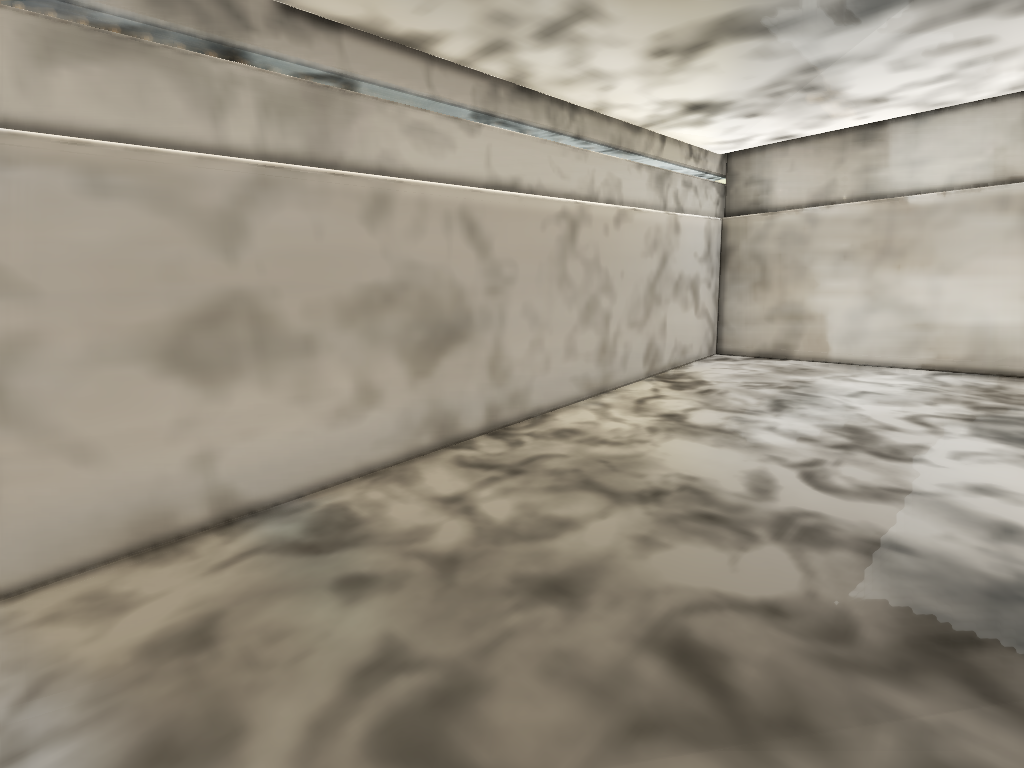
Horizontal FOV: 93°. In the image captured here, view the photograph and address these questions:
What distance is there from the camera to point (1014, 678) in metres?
0.085

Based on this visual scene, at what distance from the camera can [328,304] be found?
0.172m

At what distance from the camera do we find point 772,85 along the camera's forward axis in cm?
24.8

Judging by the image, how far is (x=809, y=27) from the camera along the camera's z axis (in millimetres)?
189

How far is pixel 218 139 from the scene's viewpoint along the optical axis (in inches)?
5.87

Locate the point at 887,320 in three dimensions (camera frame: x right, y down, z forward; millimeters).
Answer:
(255, -43, 331)

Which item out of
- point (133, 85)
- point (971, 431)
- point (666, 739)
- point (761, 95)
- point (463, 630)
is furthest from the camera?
point (761, 95)

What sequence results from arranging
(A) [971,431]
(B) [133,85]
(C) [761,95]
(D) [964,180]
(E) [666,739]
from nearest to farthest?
(E) [666,739] < (B) [133,85] < (A) [971,431] < (C) [761,95] < (D) [964,180]

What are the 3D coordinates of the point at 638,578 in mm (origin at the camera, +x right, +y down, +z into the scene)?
(31, 47, 117)

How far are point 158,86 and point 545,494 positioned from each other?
6.58 inches

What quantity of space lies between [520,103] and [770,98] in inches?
5.64

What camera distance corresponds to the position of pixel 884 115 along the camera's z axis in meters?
0.309

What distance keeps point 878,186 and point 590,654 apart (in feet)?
1.266

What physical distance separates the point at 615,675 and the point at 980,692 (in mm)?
61

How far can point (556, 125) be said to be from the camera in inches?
10.03

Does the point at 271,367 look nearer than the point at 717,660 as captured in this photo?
No

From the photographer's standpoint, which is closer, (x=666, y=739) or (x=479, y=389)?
(x=666, y=739)

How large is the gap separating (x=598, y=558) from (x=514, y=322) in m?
0.137

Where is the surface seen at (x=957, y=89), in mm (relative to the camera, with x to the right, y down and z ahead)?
(245, -162, 267)

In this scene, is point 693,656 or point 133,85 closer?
point 693,656

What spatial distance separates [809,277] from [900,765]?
0.356m

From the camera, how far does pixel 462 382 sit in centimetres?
22.0

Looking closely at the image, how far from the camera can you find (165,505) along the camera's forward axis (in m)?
0.144
